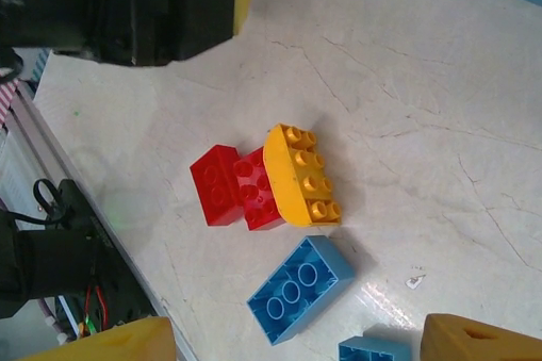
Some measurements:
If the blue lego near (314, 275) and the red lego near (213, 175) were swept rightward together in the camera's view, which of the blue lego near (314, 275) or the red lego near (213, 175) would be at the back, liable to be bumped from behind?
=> The red lego.
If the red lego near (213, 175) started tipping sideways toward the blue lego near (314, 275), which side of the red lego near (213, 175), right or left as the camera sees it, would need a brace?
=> Right.
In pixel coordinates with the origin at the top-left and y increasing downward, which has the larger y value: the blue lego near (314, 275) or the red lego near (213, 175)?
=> The blue lego.
